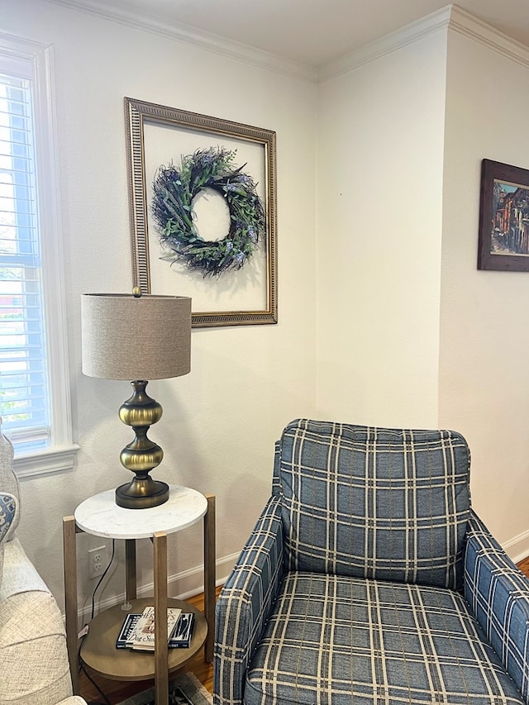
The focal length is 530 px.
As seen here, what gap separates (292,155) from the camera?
104 inches

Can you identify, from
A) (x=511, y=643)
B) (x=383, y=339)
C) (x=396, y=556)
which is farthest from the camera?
(x=383, y=339)

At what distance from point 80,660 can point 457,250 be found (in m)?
2.15

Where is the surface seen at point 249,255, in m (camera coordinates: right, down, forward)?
(-0.07, -0.46, 2.50)

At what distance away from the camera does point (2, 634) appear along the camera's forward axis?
123 cm

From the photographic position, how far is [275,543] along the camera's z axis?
1660 mm

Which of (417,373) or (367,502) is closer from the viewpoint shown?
(367,502)

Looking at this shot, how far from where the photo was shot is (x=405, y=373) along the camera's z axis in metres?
2.41

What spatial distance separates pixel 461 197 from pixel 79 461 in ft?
6.31

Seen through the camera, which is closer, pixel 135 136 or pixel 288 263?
pixel 135 136

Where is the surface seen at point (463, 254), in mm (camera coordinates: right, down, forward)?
(865, -428, 2301)

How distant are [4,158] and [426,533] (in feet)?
6.30

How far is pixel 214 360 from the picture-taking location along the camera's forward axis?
244 cm

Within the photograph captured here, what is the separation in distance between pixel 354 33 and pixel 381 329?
1296 mm

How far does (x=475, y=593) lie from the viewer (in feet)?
5.04

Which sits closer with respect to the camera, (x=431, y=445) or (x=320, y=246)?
(x=431, y=445)

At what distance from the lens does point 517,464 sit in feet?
8.86

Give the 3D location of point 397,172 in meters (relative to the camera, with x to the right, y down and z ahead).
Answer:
(0.60, -0.80, 2.36)

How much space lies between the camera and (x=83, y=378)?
209 centimetres

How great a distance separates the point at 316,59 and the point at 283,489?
2026 mm

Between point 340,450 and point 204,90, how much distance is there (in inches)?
64.7

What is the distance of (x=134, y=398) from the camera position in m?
1.83

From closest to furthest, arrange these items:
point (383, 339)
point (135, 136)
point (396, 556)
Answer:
point (396, 556), point (135, 136), point (383, 339)
